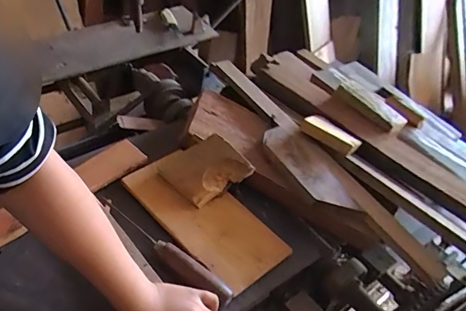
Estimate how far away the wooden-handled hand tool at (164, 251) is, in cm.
58.9
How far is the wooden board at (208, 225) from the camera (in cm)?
64.0
